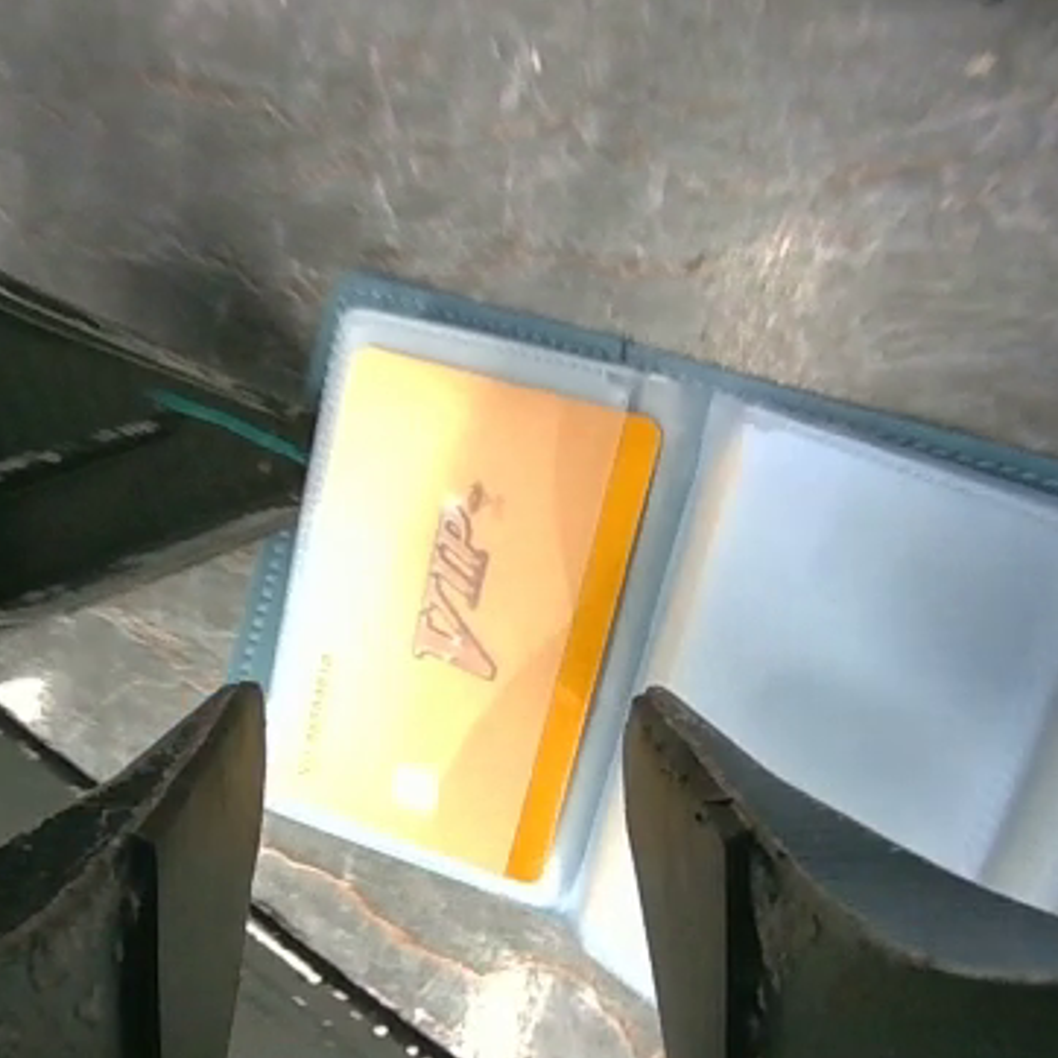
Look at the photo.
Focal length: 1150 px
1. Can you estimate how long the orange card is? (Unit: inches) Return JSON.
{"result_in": 3.3}
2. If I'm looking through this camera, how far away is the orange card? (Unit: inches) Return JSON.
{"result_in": 7.5}
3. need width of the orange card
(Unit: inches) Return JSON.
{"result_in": 2.2}
